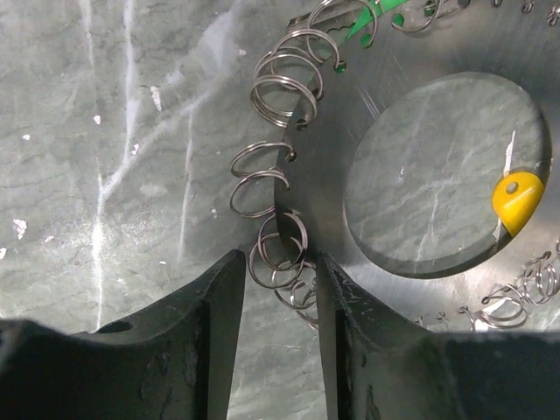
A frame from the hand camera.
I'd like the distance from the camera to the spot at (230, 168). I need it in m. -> Around 0.131 metres.
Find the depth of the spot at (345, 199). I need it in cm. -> Around 14.9 centimetres.
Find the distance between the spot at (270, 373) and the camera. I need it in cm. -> Around 18.5 centimetres.
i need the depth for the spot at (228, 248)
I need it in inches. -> Around 6.0 inches.
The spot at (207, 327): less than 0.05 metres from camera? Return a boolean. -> False
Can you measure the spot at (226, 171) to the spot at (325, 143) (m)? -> Around 0.037 metres.
